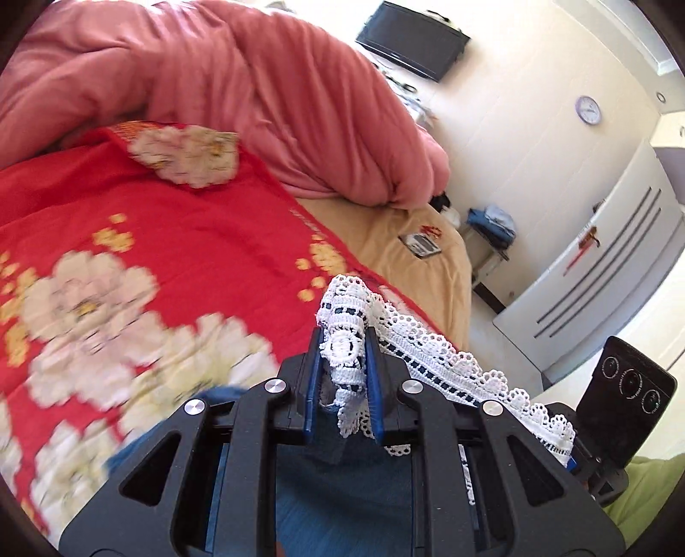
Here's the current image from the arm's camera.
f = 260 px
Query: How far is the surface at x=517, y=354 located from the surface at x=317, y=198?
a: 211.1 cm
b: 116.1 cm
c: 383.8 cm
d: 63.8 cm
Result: a: 211.1 cm
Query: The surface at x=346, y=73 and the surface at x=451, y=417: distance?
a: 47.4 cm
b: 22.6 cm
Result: a: 47.4 cm
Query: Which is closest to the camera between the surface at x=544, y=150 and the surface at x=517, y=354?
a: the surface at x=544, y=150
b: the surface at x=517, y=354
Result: a: the surface at x=544, y=150
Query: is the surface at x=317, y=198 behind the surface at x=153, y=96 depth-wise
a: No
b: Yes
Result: b: Yes
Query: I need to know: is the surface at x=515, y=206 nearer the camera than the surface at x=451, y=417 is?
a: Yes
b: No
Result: b: No
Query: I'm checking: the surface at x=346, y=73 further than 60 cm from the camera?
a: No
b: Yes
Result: a: No
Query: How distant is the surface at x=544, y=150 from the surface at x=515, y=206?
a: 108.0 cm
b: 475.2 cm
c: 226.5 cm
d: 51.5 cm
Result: d: 51.5 cm
